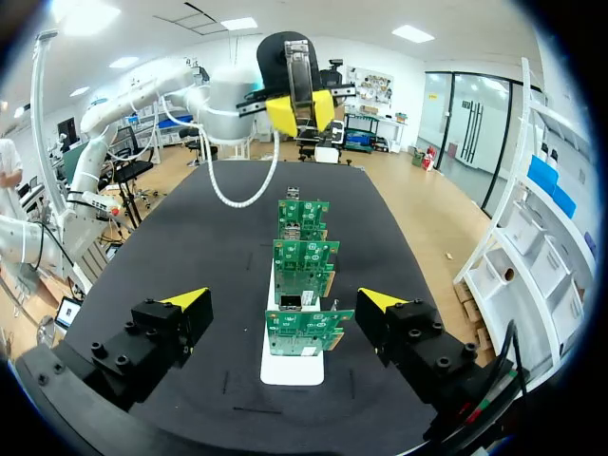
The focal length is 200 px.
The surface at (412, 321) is 21 cm above the table.
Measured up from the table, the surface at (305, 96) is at 27 cm.
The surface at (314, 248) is 14 cm above the table.
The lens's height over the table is 27 cm.
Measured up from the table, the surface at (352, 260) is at 0 cm.
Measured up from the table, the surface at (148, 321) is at 21 cm.
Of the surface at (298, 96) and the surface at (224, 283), the surface at (224, 283) is lower.
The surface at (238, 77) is 31 cm above the table.
